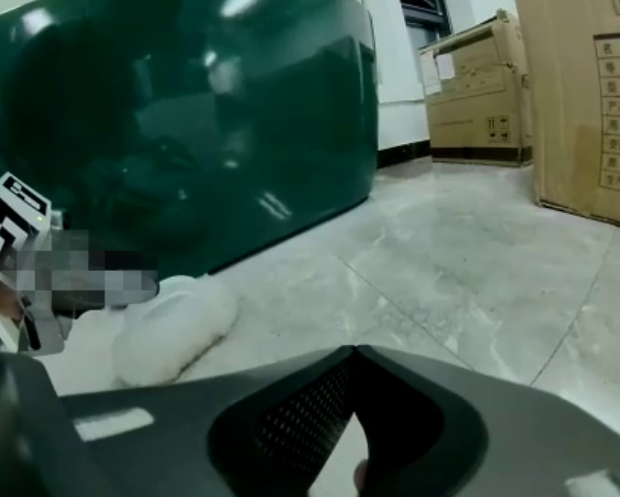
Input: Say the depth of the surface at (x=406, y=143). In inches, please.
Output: ~42.5 inches
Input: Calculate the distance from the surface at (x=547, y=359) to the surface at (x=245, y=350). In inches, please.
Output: ~11.8 inches
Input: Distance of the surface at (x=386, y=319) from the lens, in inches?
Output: ~9.1 inches
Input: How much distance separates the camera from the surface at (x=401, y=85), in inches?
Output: ~37.6 inches
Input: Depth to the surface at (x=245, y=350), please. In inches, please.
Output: ~10.2 inches
